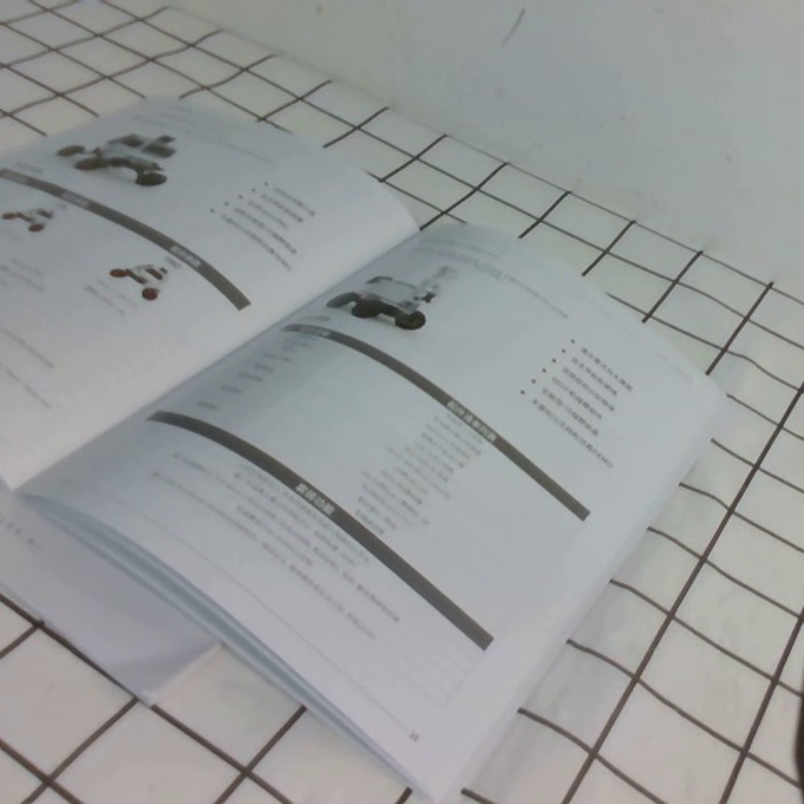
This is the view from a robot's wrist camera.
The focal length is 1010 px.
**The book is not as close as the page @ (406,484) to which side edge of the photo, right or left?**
right

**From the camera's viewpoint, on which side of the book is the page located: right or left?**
right

